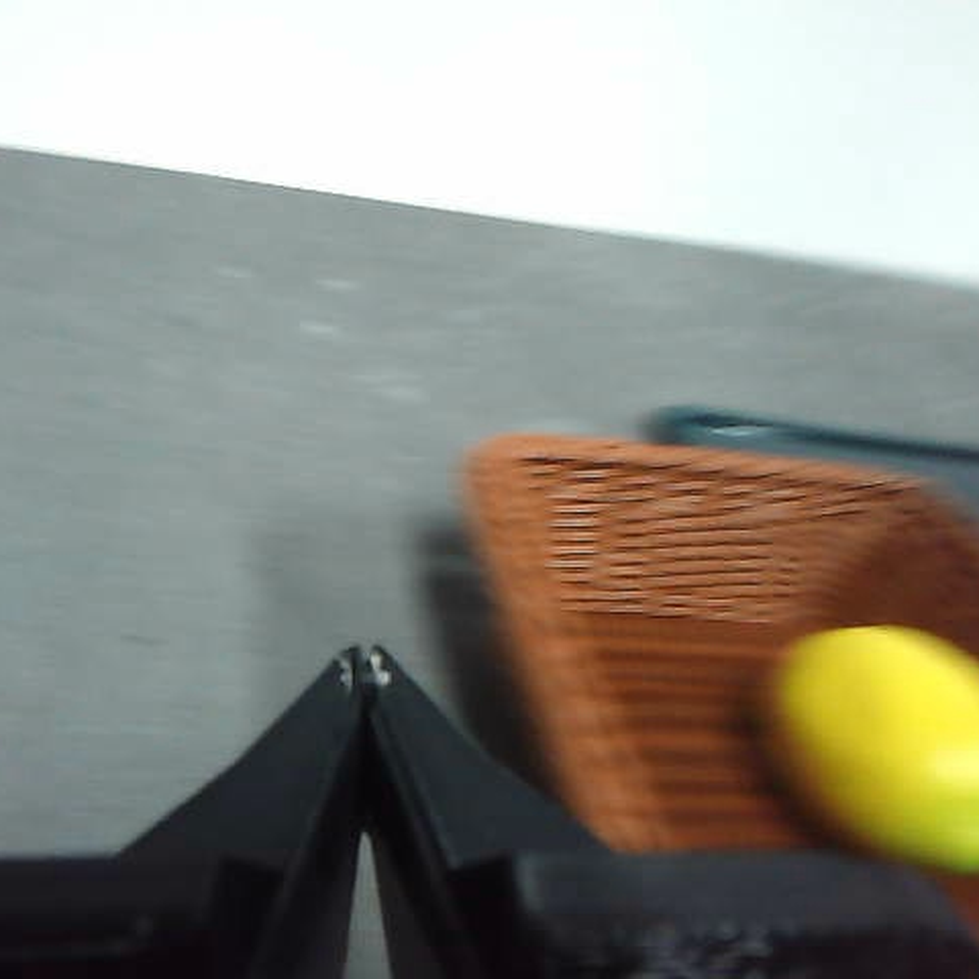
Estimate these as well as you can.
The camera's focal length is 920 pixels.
My fingers reach the lemon near (894, 745) once I move 14 centimeters right, 7 centimeters down and 9 centimeters forward.
The forward offset of the basket near (678, 610) from the gripper's fingertips along the gripper's pointing direction is 19 centimeters.
Relative to the jaws, the side-to-side position of the basket near (678, 610) is 11 centimeters right.
